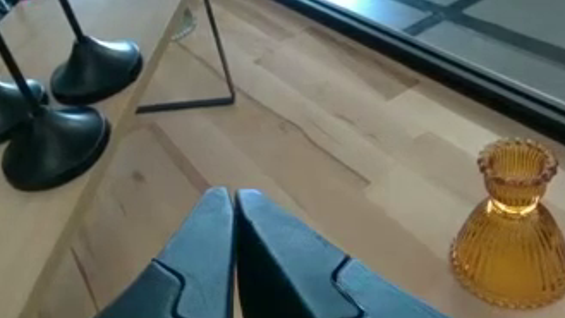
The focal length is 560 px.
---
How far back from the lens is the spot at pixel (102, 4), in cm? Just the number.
47.8
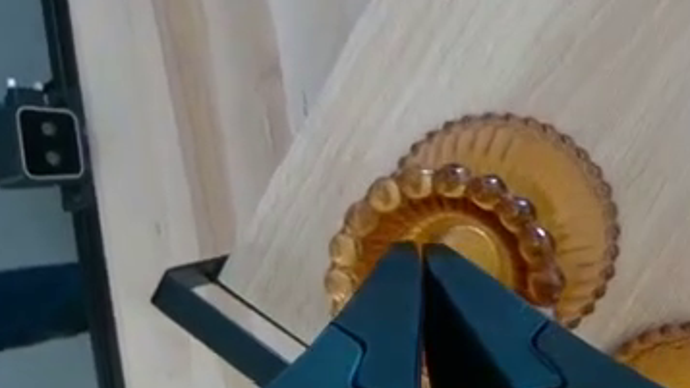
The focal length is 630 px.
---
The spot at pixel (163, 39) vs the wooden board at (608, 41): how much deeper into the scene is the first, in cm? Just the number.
21.6
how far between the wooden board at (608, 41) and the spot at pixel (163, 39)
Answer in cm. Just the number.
28.9
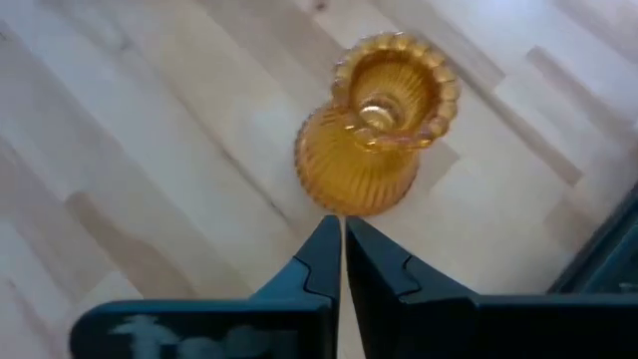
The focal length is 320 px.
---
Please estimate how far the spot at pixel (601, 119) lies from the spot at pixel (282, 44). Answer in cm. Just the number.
18.8
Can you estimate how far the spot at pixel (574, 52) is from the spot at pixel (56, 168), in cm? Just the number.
30.8
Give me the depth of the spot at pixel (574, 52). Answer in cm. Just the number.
18.8
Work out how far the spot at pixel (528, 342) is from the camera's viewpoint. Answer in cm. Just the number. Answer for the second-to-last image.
7.0
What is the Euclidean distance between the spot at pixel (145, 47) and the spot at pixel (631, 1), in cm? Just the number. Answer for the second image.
30.3
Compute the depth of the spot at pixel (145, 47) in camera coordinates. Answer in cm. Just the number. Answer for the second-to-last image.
39.2
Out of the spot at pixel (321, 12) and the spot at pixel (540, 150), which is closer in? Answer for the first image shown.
spot at pixel (540, 150)
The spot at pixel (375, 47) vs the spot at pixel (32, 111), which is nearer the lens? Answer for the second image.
spot at pixel (375, 47)
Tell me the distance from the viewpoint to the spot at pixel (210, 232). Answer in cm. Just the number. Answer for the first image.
8.4
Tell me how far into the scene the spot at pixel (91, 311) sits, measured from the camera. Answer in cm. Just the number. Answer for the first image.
41.6
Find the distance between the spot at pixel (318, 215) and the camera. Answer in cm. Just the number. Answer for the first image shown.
44.6
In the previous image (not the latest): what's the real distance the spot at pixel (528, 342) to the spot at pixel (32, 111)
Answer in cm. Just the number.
36.8
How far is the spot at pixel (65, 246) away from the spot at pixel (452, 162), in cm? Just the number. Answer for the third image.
22.0
